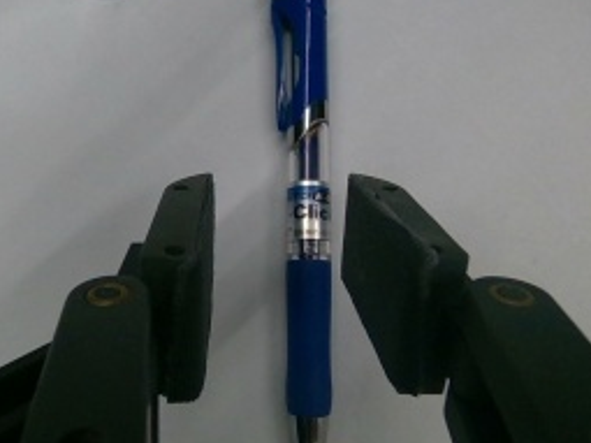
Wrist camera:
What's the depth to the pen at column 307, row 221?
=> 13.1 cm or so.
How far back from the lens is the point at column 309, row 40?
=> The point at column 309, row 40 sits about 13.8 cm away.
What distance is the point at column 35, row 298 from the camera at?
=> Somewhere near 12.9 cm.
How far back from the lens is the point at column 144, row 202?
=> About 13.6 cm.
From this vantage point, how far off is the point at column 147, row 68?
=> I'd say 14.1 cm.
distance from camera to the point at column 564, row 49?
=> Its depth is about 15.8 cm.
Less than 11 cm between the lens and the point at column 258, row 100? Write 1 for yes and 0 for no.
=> 0
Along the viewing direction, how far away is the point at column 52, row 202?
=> The depth is 13.2 cm.
